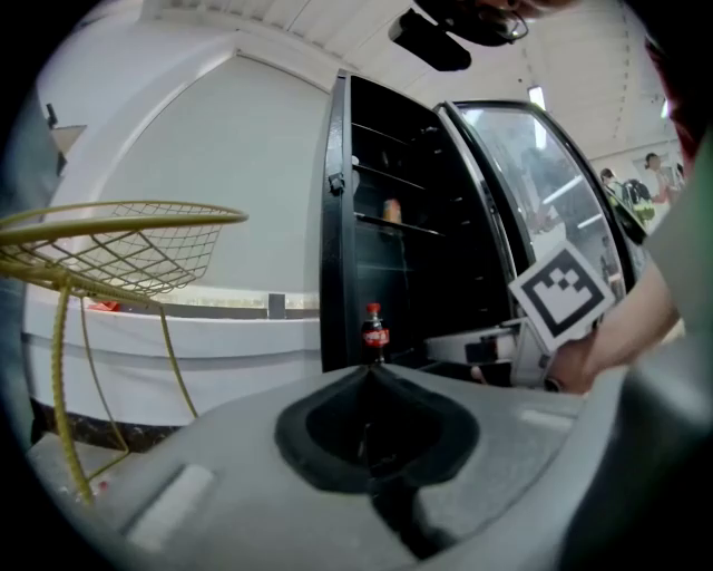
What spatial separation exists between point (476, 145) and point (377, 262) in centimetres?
43.8

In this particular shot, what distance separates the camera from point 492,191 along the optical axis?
29.4 cm

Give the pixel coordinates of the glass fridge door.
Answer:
[545,189]

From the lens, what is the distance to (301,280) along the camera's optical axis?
76.6 cm

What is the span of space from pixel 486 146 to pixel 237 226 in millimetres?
931

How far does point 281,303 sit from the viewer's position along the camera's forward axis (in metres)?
0.693

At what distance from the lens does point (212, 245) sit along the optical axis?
54.4cm

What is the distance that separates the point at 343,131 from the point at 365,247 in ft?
1.149

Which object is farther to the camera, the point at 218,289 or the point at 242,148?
the point at 242,148

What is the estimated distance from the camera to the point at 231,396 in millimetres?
361

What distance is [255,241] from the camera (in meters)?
0.662

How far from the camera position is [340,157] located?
178 millimetres

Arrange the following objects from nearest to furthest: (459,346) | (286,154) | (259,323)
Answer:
1. (459,346)
2. (259,323)
3. (286,154)

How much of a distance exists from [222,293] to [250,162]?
2.243ft

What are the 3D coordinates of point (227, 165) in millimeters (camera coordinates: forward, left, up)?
(596, 655, 575)

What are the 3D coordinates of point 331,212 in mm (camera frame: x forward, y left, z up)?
(160, 30, 70)

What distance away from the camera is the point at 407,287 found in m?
0.559

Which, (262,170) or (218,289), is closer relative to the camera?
(218,289)
